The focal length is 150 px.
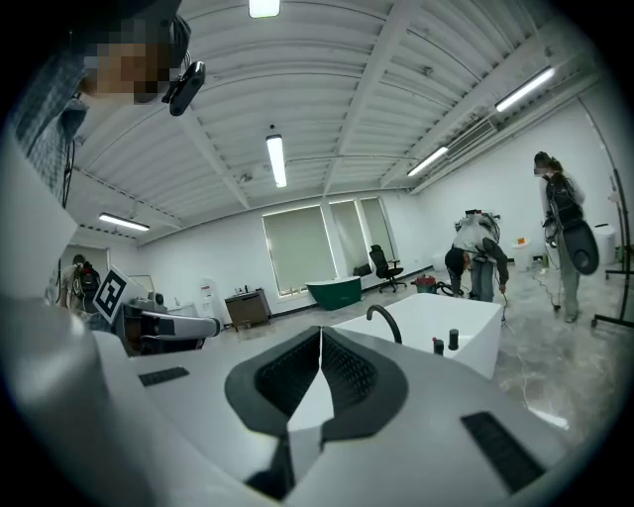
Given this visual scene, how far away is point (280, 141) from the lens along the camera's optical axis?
4.947ft

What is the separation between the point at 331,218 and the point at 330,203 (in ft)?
1.474

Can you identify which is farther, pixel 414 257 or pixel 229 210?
pixel 414 257

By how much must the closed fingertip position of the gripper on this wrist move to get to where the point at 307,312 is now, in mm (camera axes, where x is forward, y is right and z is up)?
(3220, -309, -1368)

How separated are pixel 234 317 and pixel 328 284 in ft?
7.060

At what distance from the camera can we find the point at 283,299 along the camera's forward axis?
3525 mm

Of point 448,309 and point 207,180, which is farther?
point 207,180

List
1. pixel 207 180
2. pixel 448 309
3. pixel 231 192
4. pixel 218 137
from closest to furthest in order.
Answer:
pixel 448 309 < pixel 218 137 < pixel 207 180 < pixel 231 192

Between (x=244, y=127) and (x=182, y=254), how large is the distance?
3.602 m

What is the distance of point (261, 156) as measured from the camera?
6.804 feet

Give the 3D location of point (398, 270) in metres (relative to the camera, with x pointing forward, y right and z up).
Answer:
(3.300, 1.854, -0.453)

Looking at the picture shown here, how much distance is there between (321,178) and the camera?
10.725 ft

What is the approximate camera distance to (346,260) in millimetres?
3978

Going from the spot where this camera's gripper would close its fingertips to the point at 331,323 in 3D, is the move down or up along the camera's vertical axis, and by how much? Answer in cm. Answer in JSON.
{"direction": "down", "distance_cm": 122.2}

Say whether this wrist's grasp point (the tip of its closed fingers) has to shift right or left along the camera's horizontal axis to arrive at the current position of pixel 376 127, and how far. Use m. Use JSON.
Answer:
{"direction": "right", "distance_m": 0.918}

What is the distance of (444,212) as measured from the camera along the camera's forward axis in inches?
140.25

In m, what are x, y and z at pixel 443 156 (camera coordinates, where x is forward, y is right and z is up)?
(2.678, 3.032, 2.361)

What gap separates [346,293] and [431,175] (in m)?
4.042

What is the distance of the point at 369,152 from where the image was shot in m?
2.620

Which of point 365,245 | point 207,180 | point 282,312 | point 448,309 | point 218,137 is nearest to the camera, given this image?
point 448,309

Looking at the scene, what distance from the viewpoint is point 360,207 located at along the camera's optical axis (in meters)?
4.153

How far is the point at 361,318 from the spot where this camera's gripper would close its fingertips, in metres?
1.179

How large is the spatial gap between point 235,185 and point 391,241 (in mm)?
4240

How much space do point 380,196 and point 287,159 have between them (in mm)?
3075

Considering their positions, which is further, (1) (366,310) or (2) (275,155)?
(1) (366,310)

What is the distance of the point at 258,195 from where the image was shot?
3.240m

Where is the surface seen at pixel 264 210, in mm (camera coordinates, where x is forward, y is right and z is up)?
(3691, -1474, 1092)
